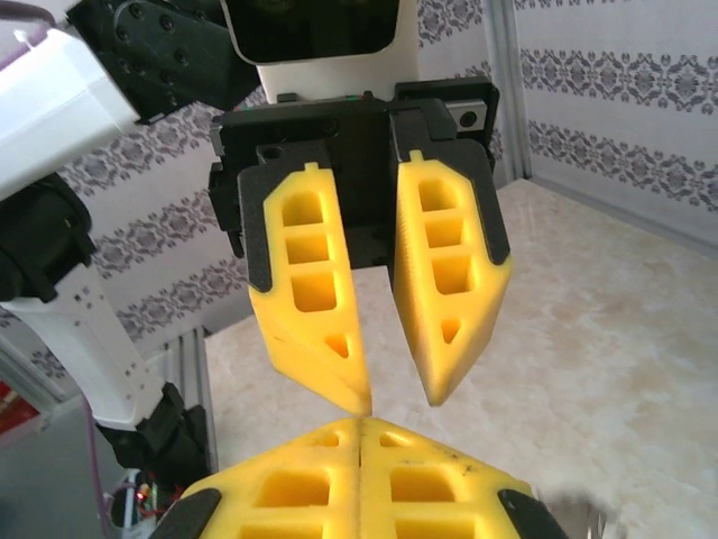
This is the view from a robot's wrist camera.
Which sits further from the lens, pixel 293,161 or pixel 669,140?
Pixel 669,140

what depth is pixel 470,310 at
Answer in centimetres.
~10.9 centimeters

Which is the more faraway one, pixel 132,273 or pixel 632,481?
Pixel 132,273

